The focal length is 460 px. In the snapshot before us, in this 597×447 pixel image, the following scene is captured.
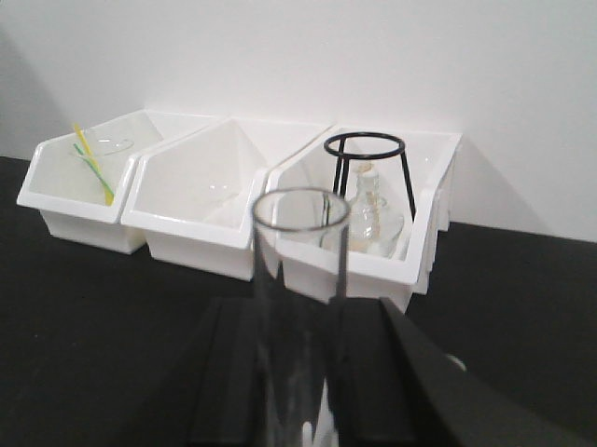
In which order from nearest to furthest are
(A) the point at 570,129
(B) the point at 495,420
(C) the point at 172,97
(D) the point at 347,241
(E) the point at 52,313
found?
(B) the point at 495,420 → (D) the point at 347,241 → (E) the point at 52,313 → (A) the point at 570,129 → (C) the point at 172,97

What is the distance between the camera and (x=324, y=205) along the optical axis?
11.7cm

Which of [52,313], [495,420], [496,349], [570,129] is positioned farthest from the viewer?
[570,129]

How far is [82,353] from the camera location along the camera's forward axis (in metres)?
0.39

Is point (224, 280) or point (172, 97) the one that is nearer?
point (224, 280)

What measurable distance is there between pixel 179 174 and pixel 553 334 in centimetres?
41.6

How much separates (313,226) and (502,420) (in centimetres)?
5.1

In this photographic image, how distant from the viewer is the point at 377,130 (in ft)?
1.91

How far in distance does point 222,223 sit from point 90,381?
255 millimetres

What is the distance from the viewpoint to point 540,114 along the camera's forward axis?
1.654 ft

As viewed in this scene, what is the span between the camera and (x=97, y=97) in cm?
75.1

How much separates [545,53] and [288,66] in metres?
0.29

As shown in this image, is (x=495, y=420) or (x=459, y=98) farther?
(x=459, y=98)

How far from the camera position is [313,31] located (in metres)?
0.57

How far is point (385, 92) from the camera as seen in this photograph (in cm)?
56.2

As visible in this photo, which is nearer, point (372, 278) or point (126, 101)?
point (372, 278)

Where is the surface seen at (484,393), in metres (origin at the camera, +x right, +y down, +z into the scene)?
(0.029, 0.029, 0.073)

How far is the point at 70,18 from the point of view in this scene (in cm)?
70.7

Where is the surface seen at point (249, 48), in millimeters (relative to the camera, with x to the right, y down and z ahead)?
(-64, -211, 610)

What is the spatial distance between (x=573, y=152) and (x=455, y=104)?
0.13 m

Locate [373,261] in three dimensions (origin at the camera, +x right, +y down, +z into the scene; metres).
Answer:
(0.062, 0.044, 0.387)

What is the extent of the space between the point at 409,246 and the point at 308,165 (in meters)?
0.17

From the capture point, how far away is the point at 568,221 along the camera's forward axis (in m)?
0.54
